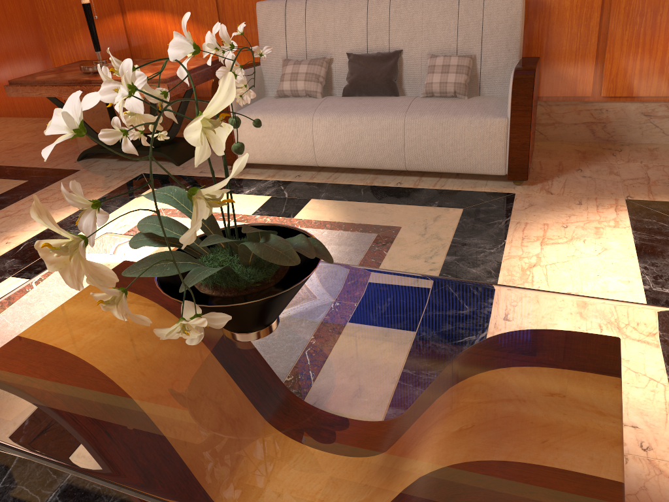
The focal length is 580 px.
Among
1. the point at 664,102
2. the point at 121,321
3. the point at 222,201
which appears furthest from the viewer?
the point at 664,102

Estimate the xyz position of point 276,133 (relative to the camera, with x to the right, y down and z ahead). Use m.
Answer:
(-0.34, -0.54, 3.35)

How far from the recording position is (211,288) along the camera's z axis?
1.11 m

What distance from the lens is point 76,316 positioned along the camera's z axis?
1.32m

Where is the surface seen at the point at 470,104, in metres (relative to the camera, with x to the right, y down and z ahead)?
(0.72, -0.65, 3.05)

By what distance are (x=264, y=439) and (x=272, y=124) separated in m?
2.59

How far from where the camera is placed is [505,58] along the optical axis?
3149 millimetres

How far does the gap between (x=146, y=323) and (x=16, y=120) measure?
5.47 meters

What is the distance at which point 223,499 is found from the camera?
2.76 feet

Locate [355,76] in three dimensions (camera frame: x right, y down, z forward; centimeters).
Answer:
(12, -87, 335)

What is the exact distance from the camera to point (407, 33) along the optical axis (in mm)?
3280

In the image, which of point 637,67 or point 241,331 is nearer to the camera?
point 241,331

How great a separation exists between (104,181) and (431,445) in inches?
127

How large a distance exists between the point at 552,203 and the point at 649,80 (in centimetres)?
110

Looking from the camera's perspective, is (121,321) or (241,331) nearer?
(241,331)

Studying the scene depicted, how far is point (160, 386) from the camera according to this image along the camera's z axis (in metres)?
1.08

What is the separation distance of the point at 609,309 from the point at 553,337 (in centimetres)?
16

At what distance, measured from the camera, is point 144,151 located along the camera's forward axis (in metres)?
3.83

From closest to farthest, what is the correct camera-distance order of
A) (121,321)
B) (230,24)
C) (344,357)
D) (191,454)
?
(191,454) < (344,357) < (121,321) < (230,24)

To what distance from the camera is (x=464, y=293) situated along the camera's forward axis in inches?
50.1

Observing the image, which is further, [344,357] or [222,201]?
[344,357]

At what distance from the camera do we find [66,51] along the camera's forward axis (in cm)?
452

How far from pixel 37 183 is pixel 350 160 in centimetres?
205
